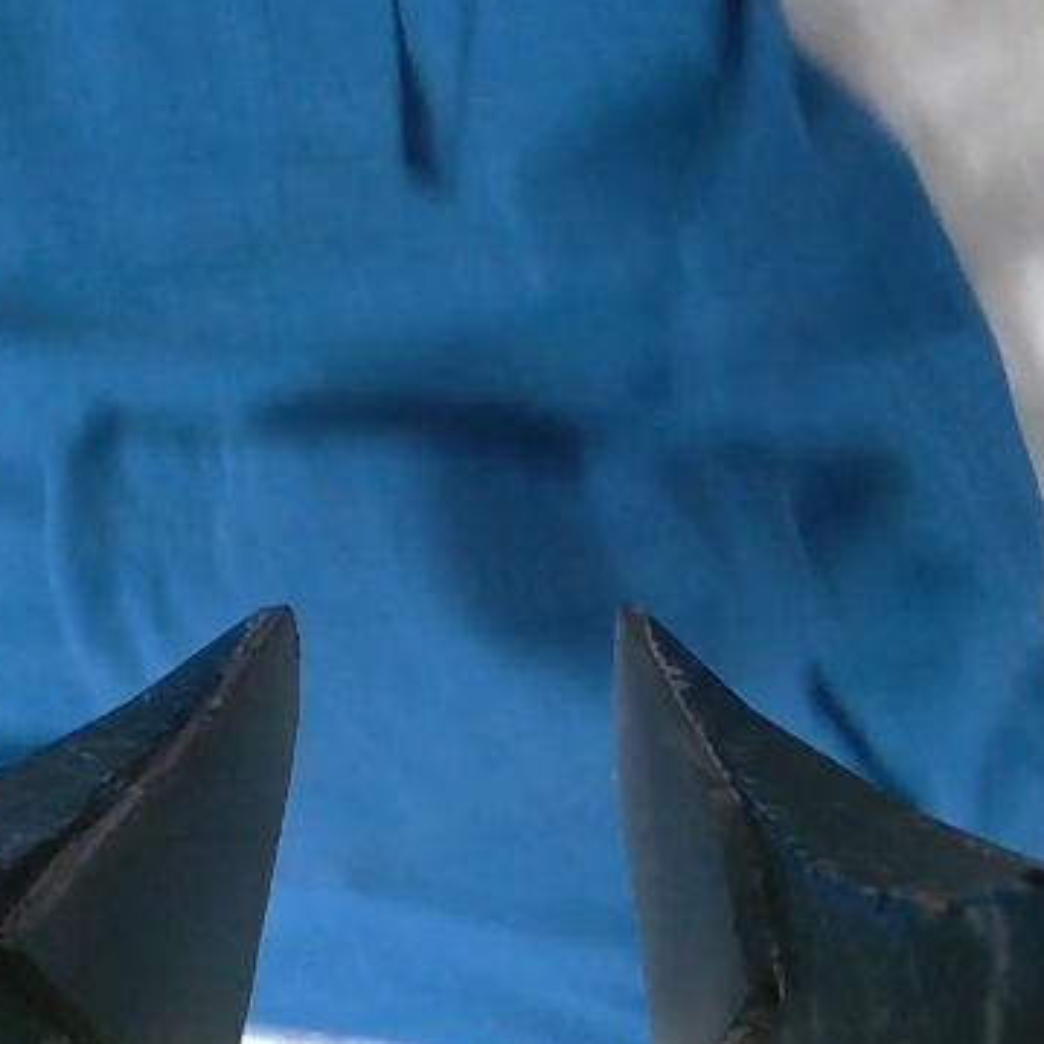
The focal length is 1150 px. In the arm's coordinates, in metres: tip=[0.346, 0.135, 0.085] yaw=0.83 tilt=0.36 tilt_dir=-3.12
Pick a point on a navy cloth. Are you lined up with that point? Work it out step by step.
Navy cloth: at (341, 210)
Spot straight below the gripper: (559, 387)
Gap right in the image: about -0.038 m
Gap up in the image: about 0.031 m
Image right, in the arm's axes = (cos(yaw), sin(yaw)) = (cos(0.83), sin(0.83)) = (0.675, 0.738)
Image up, in the arm's axes = (-sin(yaw), cos(yaw)) = (-0.738, 0.675)
Move = gap right * image right + gap up * image up = -0.038 * (0.675, 0.738) + 0.031 * (-0.738, 0.675) = (-0.049, -0.007) m
New position = tip + move = (0.346, 0.135) + (-0.049, -0.007) = (0.297, 0.128) m
Distance to move = sqrt((-0.049)^2 + (-0.007)^2) = 0.049 m
Lined up (within 0.02 m)? 0.049 >= 0.02, so no
